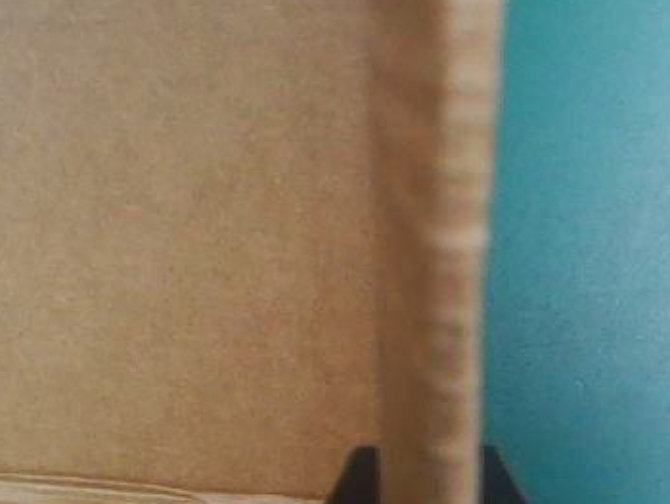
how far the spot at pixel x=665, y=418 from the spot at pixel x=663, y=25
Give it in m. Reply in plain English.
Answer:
The straight-line distance between the spot at pixel x=665, y=418 and the spot at pixel x=663, y=25 is 0.179 metres.
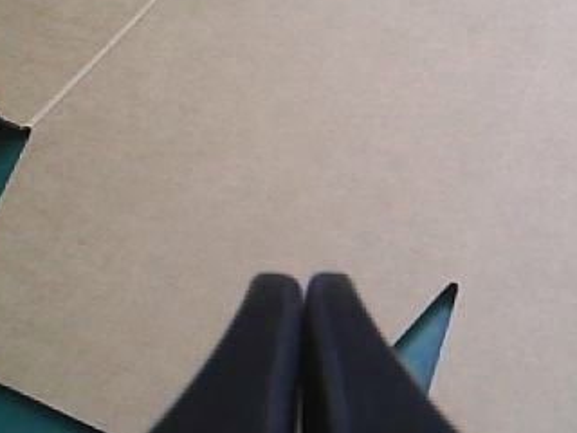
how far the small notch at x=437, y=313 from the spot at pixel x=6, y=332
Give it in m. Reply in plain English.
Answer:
The straight-line distance between the small notch at x=437, y=313 and the spot at pixel x=6, y=332 is 0.145 metres.
